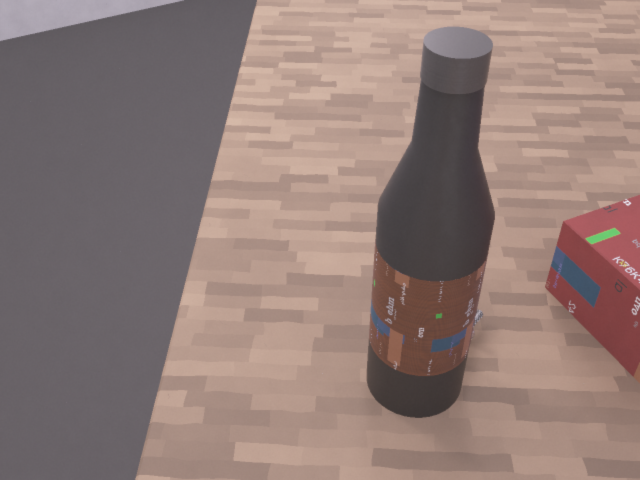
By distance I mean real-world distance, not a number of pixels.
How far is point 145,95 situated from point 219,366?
2012 mm

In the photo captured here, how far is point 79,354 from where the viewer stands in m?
1.595

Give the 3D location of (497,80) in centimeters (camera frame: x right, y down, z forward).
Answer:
(17.7, -15.9, 76.7)

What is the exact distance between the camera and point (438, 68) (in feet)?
1.077

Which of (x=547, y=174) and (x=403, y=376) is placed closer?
(x=403, y=376)

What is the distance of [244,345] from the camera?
0.506 metres

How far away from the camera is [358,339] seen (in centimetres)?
51.0

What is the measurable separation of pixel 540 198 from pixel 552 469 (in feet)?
0.832

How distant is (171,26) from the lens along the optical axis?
8.958ft

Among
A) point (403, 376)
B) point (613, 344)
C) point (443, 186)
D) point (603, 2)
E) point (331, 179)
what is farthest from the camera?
point (603, 2)

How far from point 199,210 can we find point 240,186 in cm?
134.0

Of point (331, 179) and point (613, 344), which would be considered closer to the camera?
point (613, 344)

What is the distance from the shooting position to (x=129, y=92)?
238.8cm

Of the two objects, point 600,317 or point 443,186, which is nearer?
point 443,186

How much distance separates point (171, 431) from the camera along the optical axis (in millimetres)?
455

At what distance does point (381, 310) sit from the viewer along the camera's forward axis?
0.422m

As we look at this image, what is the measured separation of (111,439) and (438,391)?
1.130 metres

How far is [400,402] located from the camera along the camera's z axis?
1.498 feet

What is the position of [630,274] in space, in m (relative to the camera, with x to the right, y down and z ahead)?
(0.189, 0.021, 0.466)

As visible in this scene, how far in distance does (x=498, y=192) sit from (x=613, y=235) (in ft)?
0.484

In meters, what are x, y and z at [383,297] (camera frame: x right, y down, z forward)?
(0.034, 0.031, 0.414)

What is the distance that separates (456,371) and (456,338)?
0.108 ft

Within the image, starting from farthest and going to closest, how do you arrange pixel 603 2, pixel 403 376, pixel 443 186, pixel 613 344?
pixel 603 2
pixel 613 344
pixel 403 376
pixel 443 186
